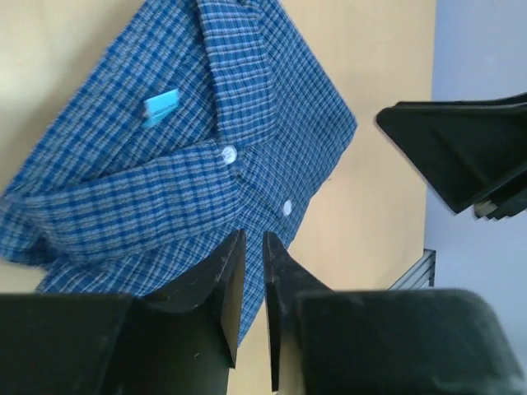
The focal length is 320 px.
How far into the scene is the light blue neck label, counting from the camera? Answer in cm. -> ~18.4 centimetres.
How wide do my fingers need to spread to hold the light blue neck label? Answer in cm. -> ~1.2 centimetres.
